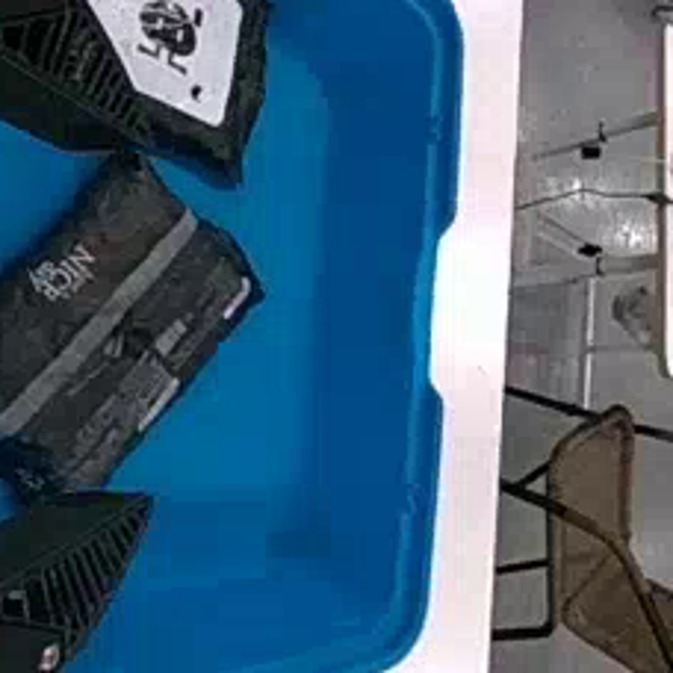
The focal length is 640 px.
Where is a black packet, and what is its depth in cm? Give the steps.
Location: (75, 349)
Edge pixels: (4, 274), (144, 434)
Apparent size = sqrt((144 - 4)^2 + (434 - 274)^2) = 213 px
Real size ≈ 7.3 cm
Depth = focal length * real size / apparent size = 640 * 7.3 / 213 = 21.9 cm
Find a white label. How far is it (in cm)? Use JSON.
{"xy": [169, 16], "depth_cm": 25.1}
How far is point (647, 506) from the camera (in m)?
3.027
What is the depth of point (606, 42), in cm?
270.8
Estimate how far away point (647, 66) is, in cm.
307.5
